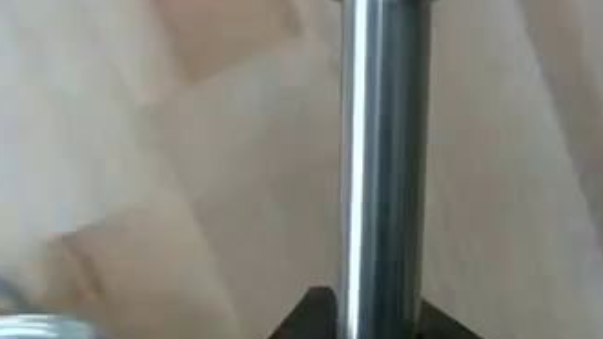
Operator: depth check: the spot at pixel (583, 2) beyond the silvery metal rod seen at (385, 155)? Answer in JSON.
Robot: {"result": true}
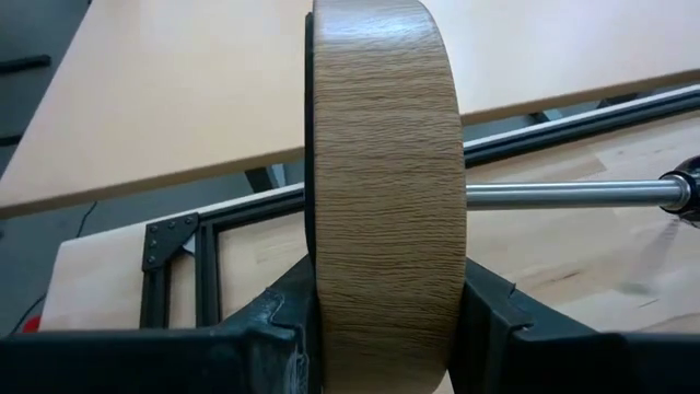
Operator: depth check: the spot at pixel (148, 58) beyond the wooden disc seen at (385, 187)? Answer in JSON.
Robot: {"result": true}
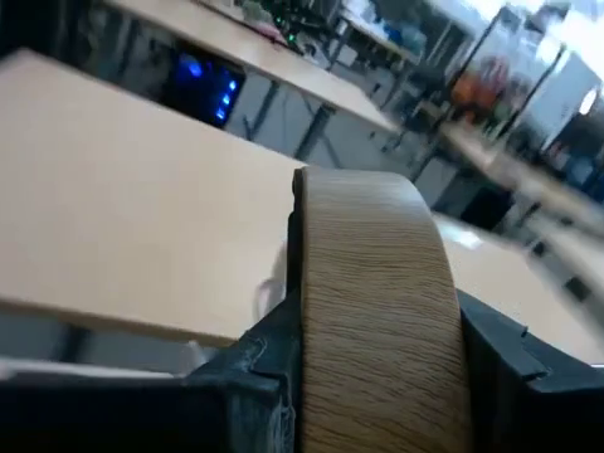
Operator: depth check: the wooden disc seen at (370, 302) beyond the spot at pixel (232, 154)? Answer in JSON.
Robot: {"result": false}
